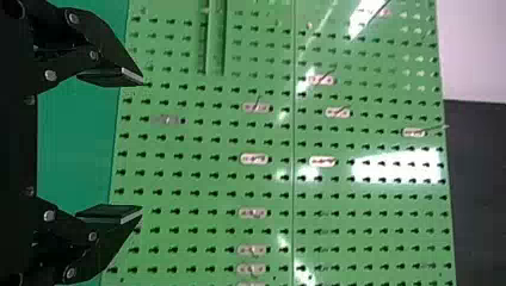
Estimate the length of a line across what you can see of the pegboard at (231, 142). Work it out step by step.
True size ~ 109.4 cm
Edges: (116, 142), (444, 142)
Size in the image = 444 - 116 = 328 px
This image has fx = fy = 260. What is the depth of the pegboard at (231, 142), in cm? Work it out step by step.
Depth = focal length * true size / size in the image = 260 * 109.4 / 328 = 86.7 cm
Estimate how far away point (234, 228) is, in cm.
78.3
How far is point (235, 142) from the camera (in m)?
0.831
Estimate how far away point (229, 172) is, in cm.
80.2
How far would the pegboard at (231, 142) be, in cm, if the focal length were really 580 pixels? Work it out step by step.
Depth = focal length * true size / size in the image = 580 * 109.4 / 328 = 193.5 cm
